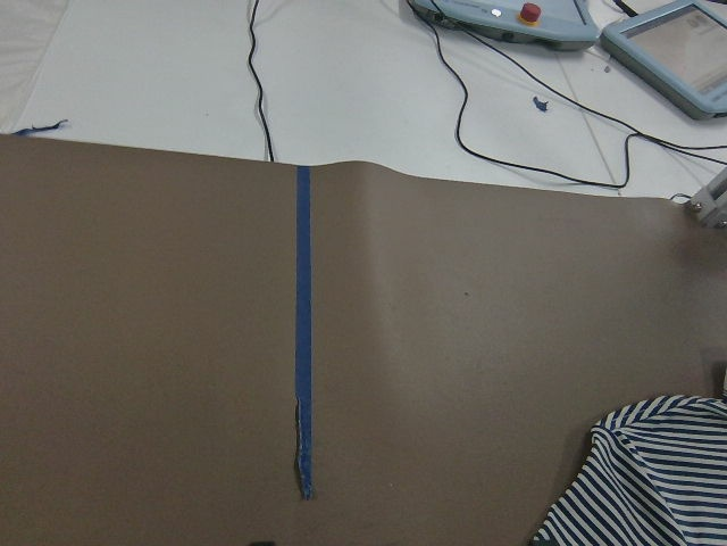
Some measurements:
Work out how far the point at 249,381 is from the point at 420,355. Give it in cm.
My estimate is 11.3 centimeters.
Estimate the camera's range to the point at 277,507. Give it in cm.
It's 28.2 centimeters away.
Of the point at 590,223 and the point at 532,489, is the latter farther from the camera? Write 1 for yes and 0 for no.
0
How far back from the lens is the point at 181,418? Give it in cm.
About 29.7 centimeters from the camera.
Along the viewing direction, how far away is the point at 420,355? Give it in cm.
Estimated at 35.2 centimeters.
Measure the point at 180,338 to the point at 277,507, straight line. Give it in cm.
Somewhere around 11.6 centimeters.
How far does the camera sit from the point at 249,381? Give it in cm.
Estimated at 31.7 centimeters.
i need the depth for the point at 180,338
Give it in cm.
Maybe 32.3 centimeters.
